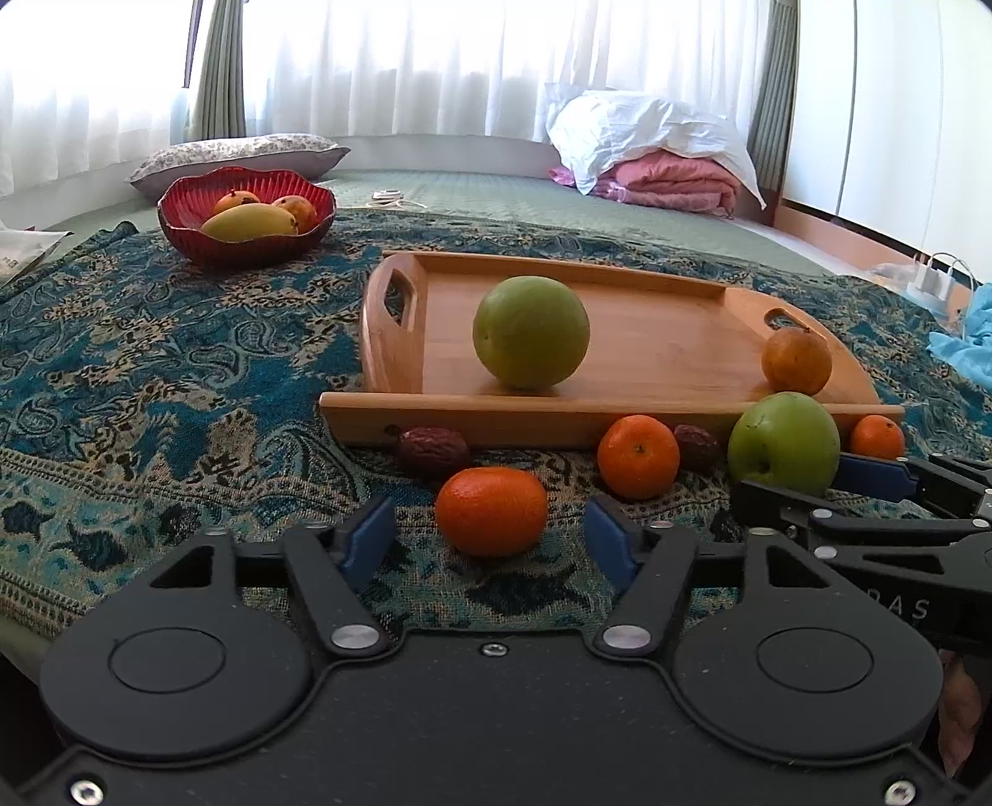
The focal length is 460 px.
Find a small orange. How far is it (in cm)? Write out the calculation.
Pixel: (487, 510)
Edge pixels: (434, 512), (547, 512)
Apparent size = 547 - 434 = 113 px
Actual size ≈ 3.7 cm
Depth = focal length · actual size / apparent size = 460 · 3.7 / 113 = 15.1 cm
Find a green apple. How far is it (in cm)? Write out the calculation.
Pixel: (532, 323)
Edge pixels: (472, 332), (589, 332)
Apparent size = 589 - 472 = 117 px
Actual size ≈ 5.8 cm
Depth = focal length · actual size / apparent size = 460 · 5.8 / 117 = 22.8 cm
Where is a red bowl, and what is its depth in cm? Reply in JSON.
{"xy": [187, 203], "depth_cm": 42.4}
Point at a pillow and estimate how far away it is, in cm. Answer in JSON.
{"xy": [311, 155], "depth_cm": 116.2}
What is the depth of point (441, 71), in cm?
140.2
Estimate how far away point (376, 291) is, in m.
0.267
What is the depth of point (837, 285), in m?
0.738
